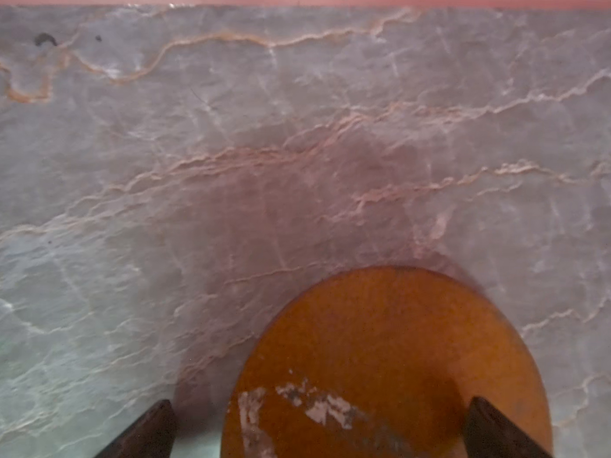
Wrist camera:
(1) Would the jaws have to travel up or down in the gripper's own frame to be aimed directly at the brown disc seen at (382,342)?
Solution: up
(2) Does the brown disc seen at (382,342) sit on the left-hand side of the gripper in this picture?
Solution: no
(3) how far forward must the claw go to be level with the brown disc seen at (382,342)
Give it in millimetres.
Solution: about 6 mm
